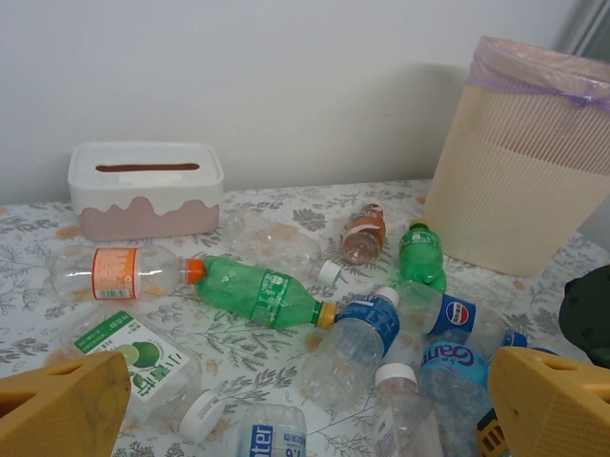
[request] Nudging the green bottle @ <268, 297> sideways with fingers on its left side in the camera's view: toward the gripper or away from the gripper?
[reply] Toward the gripper.
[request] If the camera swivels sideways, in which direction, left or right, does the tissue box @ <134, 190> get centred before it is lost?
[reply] Left.
